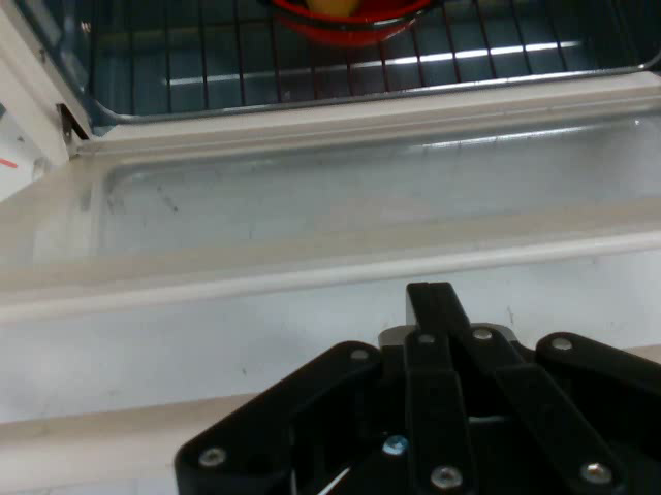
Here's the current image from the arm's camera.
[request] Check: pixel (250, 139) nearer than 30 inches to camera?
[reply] yes
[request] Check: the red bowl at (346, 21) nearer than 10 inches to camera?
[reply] no
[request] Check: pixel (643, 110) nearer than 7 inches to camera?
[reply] no
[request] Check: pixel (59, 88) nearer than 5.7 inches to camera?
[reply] no
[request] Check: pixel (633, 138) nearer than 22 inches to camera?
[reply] yes
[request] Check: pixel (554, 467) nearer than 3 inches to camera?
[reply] no
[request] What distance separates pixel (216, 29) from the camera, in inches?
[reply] about 16.9 inches
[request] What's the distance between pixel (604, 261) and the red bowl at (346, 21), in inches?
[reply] about 8.6 inches
